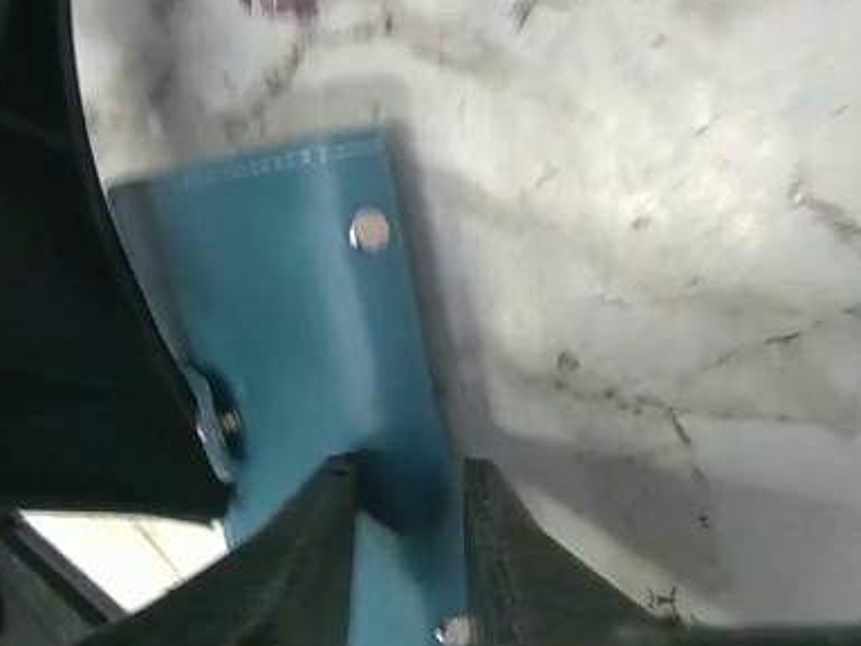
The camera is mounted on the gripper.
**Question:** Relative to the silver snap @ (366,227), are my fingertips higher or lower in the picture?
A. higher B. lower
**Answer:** B.

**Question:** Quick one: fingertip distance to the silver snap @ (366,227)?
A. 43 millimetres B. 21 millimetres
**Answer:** A.

